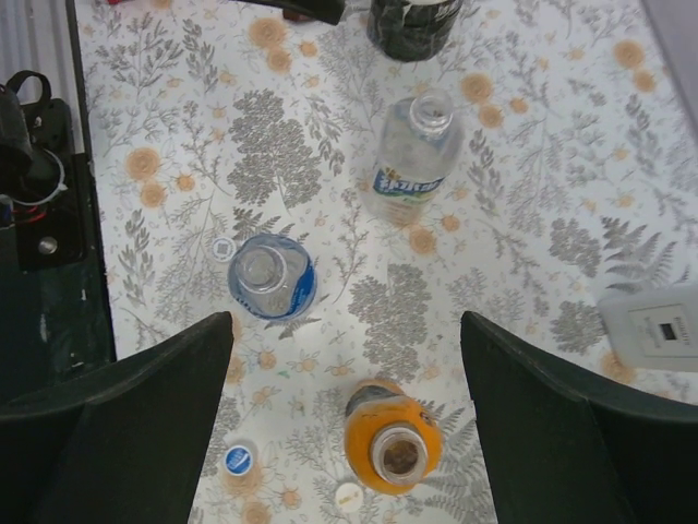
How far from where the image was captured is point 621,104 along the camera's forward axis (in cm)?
51.9

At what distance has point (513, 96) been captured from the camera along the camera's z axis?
517 millimetres

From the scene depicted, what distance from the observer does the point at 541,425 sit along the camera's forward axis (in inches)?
3.42

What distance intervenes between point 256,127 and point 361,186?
142 mm

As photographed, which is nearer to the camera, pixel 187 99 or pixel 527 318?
pixel 527 318

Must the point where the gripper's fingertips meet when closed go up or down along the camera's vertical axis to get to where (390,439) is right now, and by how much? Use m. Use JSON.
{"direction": "down", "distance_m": 0.081}

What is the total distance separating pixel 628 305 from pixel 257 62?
0.491 metres

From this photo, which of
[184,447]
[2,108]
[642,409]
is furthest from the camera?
[2,108]

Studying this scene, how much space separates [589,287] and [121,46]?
621mm

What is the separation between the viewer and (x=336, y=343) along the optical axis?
45.8cm

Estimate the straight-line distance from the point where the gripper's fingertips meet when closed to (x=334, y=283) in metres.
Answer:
0.321

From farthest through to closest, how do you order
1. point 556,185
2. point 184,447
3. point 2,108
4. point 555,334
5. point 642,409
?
1. point 556,185
2. point 555,334
3. point 2,108
4. point 184,447
5. point 642,409

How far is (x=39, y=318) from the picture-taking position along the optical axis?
456 millimetres

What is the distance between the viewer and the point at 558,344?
18.23 inches

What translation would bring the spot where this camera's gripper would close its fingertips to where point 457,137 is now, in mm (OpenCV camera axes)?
(85, -119, 181)

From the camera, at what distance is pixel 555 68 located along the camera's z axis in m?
0.525

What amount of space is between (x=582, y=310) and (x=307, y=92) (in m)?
0.404

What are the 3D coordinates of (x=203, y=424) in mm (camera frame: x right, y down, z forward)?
(-42, 45, 122)

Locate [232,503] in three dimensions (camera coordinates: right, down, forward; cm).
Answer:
(-11.7, 23.8, 42.6)

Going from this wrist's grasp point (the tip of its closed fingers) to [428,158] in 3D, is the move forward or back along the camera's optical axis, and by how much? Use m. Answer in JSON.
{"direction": "forward", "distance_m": 0.182}

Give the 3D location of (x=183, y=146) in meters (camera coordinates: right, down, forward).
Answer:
(-0.192, -0.139, 0.495)

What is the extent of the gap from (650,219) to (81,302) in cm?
65.0

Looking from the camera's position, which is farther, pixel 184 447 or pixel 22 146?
pixel 22 146

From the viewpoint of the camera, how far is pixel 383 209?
17.76 inches

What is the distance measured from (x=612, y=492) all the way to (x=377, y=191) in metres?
0.361

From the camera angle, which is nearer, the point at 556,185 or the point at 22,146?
the point at 22,146

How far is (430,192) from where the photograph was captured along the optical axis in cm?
38.1
